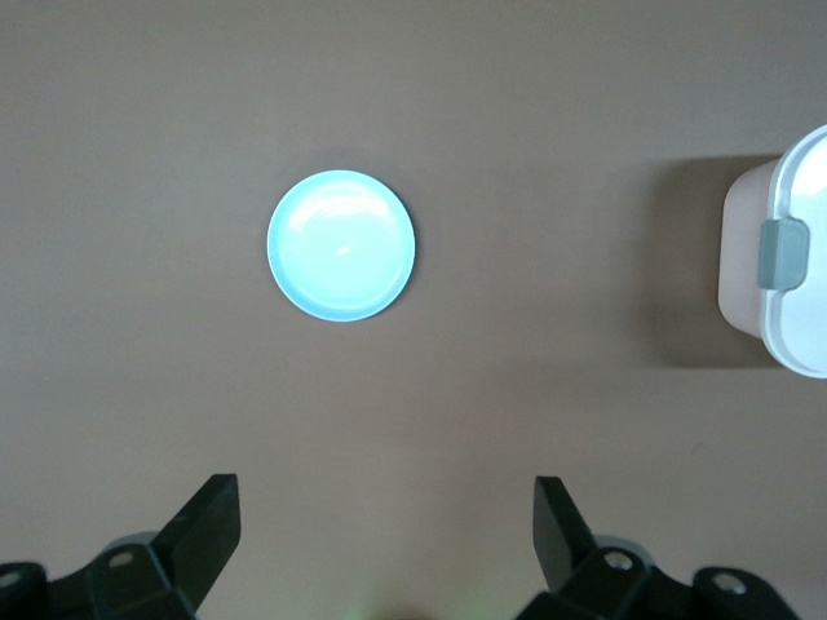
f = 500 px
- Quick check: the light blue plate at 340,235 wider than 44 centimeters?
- No
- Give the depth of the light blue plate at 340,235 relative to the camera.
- 62.9 centimeters
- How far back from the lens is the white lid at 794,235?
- 45.2 centimeters
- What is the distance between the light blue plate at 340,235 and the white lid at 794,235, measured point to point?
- 47.4 centimeters
